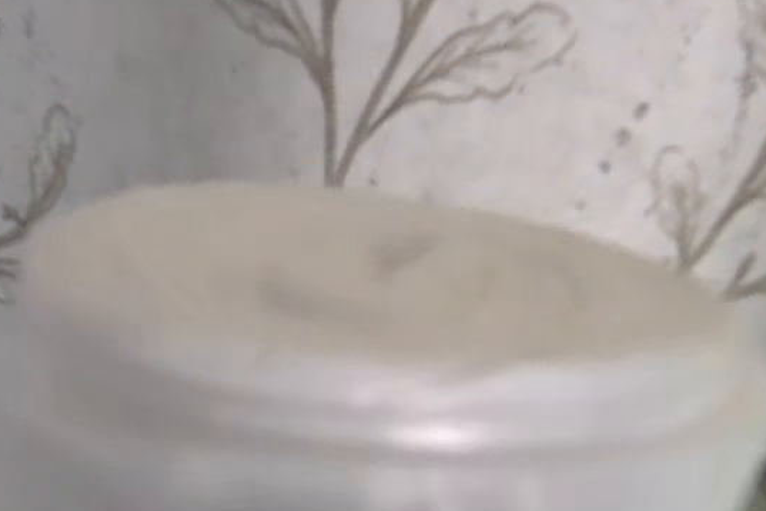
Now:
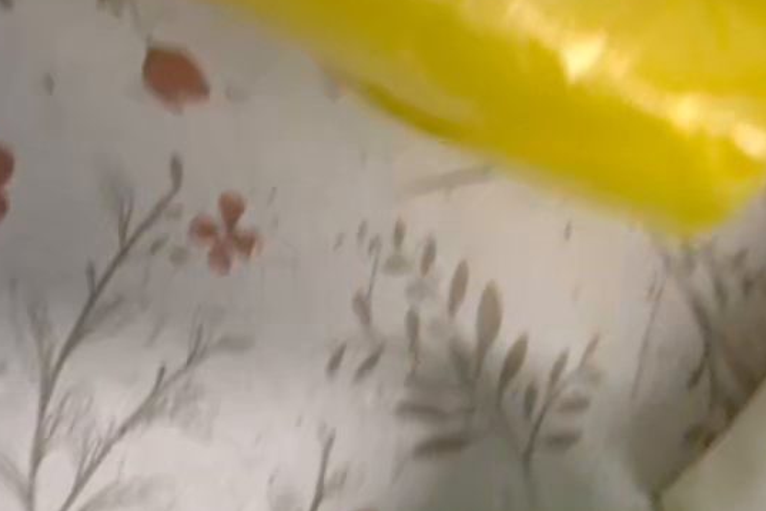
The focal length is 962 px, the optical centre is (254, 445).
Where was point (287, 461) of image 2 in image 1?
out of view
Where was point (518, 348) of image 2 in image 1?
out of view
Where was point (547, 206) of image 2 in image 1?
out of view
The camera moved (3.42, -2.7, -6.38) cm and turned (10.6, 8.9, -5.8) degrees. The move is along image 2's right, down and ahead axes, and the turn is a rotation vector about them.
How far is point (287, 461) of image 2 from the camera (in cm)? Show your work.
In image 1: out of view, so can't triangulate
Estimated depth ≈ 17.4 cm
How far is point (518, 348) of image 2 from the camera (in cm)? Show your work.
In image 1: out of view, so can't triangulate
Estimated depth ≈ 17.5 cm
